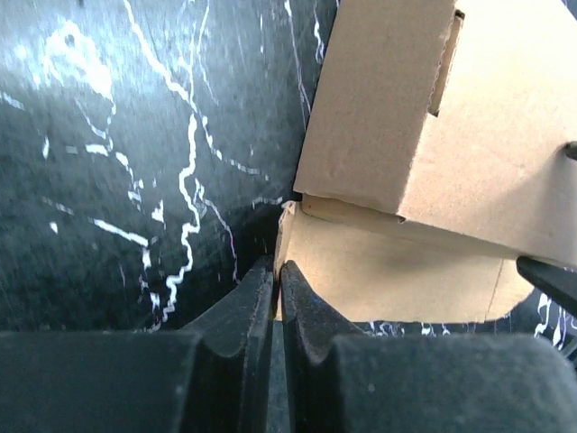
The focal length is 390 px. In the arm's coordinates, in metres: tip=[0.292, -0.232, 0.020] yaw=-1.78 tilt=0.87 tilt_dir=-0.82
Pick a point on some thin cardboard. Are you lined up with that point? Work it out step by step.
Thin cardboard: pixel (465, 85)
Spot straight below the gripper: (272, 264)
Offset right in the picture ≈ 0.036 m
Offset up in the picture ≈ 0.064 m
Picture right, in the arm's axes = (cos(yaw), sin(yaw)) = (cos(-1.78), sin(-1.78)) = (-0.208, -0.978)
Picture up, in the arm's axes = (-sin(yaw), cos(yaw)) = (0.978, -0.208)
Move = offset right × picture right + offset up × picture up = 0.036 × (-0.208, -0.978) + 0.064 × (0.978, -0.208) = (0.055, -0.049) m
Target = tip + move = (0.292, -0.232) + (0.055, -0.049) = (0.347, -0.281) m
Length of the move = √(0.055² + (-0.049)²) = 0.074 m
Lined up (within 0.02 m)? 0.074 ≥ 0.02, so no
